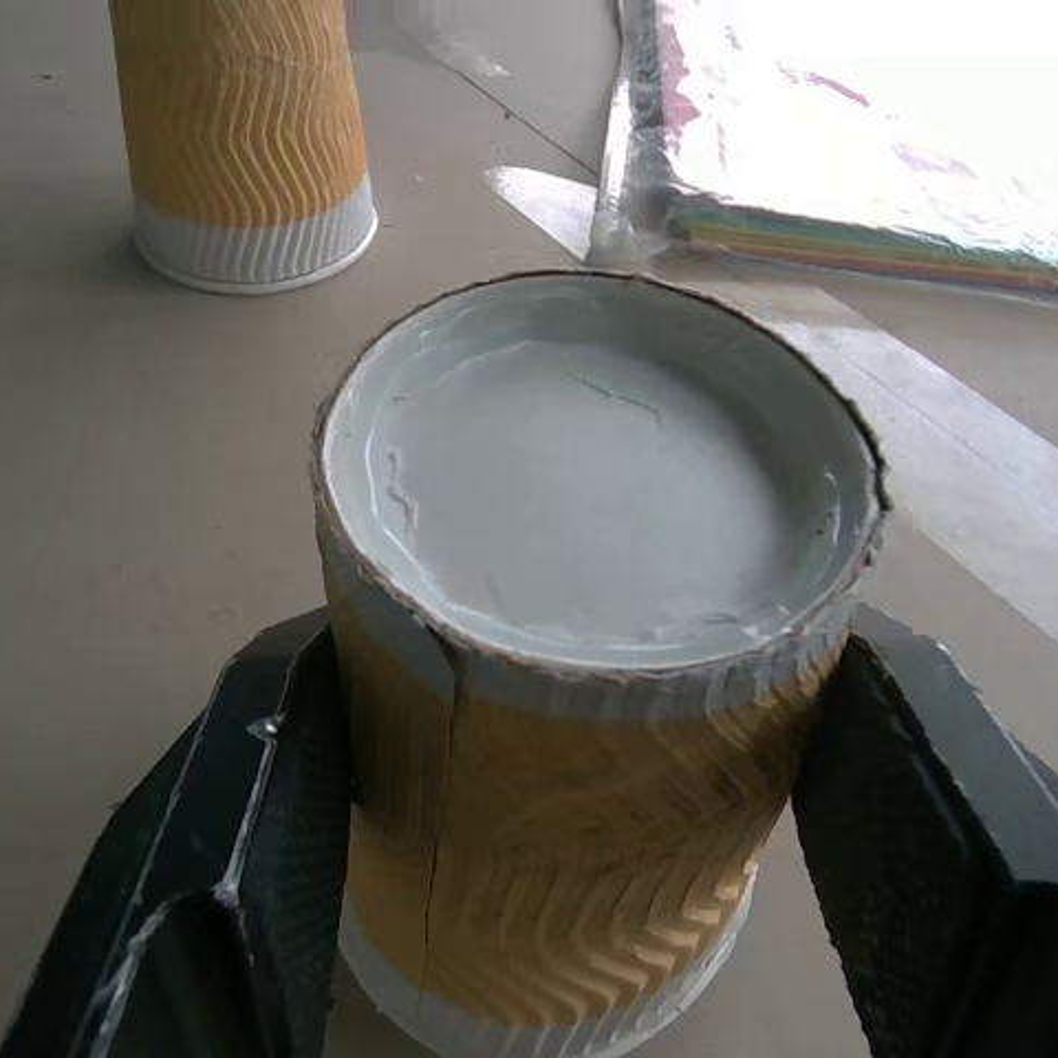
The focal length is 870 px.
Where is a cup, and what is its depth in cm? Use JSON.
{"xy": [605, 505], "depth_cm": 8.2}
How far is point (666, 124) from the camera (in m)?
0.295
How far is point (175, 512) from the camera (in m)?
0.187
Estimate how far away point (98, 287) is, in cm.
23.7
